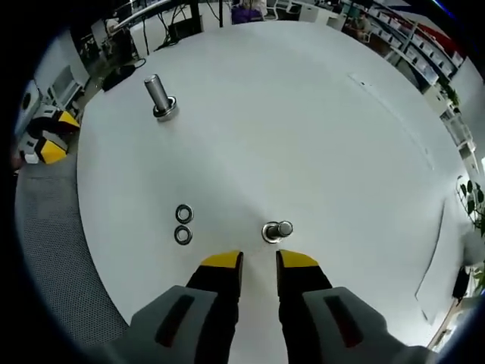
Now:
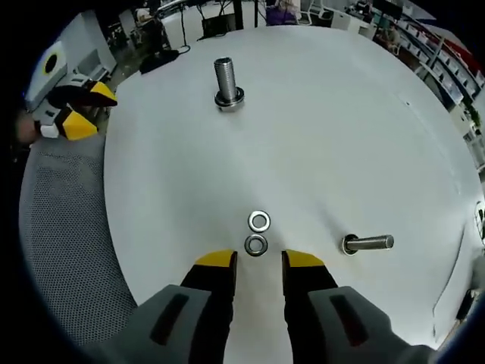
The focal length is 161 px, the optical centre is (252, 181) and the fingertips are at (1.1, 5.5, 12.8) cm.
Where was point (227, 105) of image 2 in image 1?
[163, 115]
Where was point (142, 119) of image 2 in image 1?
[103, 136]
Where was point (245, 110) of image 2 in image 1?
[180, 116]
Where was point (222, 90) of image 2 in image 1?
[156, 102]
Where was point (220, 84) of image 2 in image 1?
[153, 97]
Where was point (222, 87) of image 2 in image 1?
[155, 100]
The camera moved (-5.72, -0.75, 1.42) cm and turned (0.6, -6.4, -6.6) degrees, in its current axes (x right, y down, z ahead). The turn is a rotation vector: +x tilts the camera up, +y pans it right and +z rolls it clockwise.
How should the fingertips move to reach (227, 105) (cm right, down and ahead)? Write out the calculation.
In image 1: (163, 115)
Lens distortion: too large to triangulate
Estimated depth ≈ 17.2 cm
Right of the camera ≈ -2.9 cm
Down from the camera ≈ -8.9 cm
Offset = (right, down, depth) − fingertips = (-2.9, -8.9, 17.2) − (1.1, 5.5, 12.8) = (-4.0, -14.4, 4.4) cm
Between the fingers? no
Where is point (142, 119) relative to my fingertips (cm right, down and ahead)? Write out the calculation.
In image 1: (103, 136)
Lens distortion: too large to triangulate
Estimated depth ≈ 19.6 cm
Right of the camera ≈ -17.3 cm
Down from the camera ≈ -9.8 cm
Offset = (right, down, depth) − fingertips = (-17.3, -9.8, 19.6) − (1.1, 5.5, 12.8) = (-18.4, -15.3, 6.8) cm
Between the fingers? no
